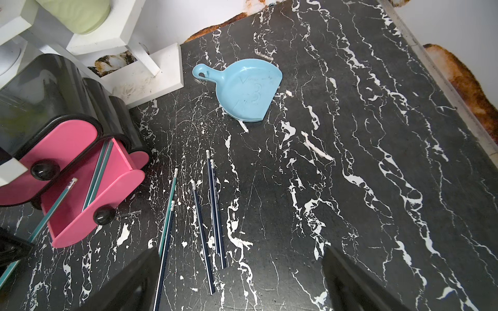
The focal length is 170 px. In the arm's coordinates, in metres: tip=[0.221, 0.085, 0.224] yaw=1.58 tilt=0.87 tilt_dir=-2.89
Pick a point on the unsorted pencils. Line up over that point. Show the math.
Unsorted pencils: at (213, 210)
Where the gripper would land: (278, 240)
Error right in the image ~ -0.117 m
Error up in the image ~ 0.046 m
Image right, in the arm's axes = (cos(yaw), sin(yaw)) = (cos(1.58), sin(1.58)) = (-0.009, 1.000)
Image up, in the arm's axes = (-sin(yaw), cos(yaw)) = (-1.000, -0.009)
Move = error right * image right + error up * image up = -0.117 * (-0.009, 1.000) + 0.046 * (-1.000, -0.009) = (-0.045, -0.117) m
Target = tip + move = (0.221, 0.085) + (-0.045, -0.117) = (0.176, -0.032) m
Distance to move = sqrt((-0.045)**2 + (-0.117)**2) = 0.125 m
Lined up before moving (within 0.02 m)? 0.125 >= 0.02, so no
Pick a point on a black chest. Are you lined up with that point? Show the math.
Black chest: at (40, 88)
Where the gripper would land: (278, 240)
Error right in the image ~ -0.342 m
Error up in the image ~ 0.209 m
Image right, in the arm's axes = (cos(yaw), sin(yaw)) = (cos(1.58), sin(1.58)) = (-0.009, 1.000)
Image up, in the arm's axes = (-sin(yaw), cos(yaw)) = (-1.000, -0.009)
Move = error right * image right + error up * image up = -0.342 * (-0.009, 1.000) + 0.209 * (-1.000, -0.009) = (-0.206, -0.344) m
Target = tip + move = (0.221, 0.085) + (-0.206, -0.344) = (0.015, -0.259) m
Distance to move = sqrt((-0.206)**2 + (-0.344)**2) = 0.401 m
Lined up (within 0.02 m)? 0.401 >= 0.02, so no
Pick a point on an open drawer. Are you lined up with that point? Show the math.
Open drawer: at (118, 167)
Where the gripper would land: (278, 240)
Error right in the image ~ -0.277 m
Error up in the image ~ 0.115 m
Image right, in the arm's axes = (cos(yaw), sin(yaw)) = (cos(1.58), sin(1.58)) = (-0.009, 1.000)
Image up, in the arm's axes = (-sin(yaw), cos(yaw)) = (-1.000, -0.009)
Move = error right * image right + error up * image up = -0.277 * (-0.009, 1.000) + 0.115 * (-1.000, -0.009) = (-0.113, -0.278) m
Target = tip + move = (0.221, 0.085) + (-0.113, -0.278) = (0.108, -0.193) m
Distance to move = sqrt((-0.113)**2 + (-0.278)**2) = 0.300 m
Lined up (within 0.02 m)? 0.300 >= 0.02, so no
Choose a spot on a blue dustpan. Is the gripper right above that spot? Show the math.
Blue dustpan: at (242, 88)
Where the gripper would land: (278, 240)
Error right in the image ~ -0.060 m
Error up in the image ~ 0.298 m
Image right, in the arm's axes = (cos(yaw), sin(yaw)) = (cos(1.58), sin(1.58)) = (-0.009, 1.000)
Image up, in the arm's axes = (-sin(yaw), cos(yaw)) = (-1.000, -0.009)
Move = error right * image right + error up * image up = -0.060 * (-0.009, 1.000) + 0.298 * (-1.000, -0.009) = (-0.297, -0.063) m
Target = tip + move = (0.221, 0.085) + (-0.297, -0.063) = (-0.076, 0.022) m
Distance to move = sqrt((-0.297)**2 + (-0.063)**2) = 0.304 m
Lined up (within 0.02 m)? 0.304 >= 0.02, so no
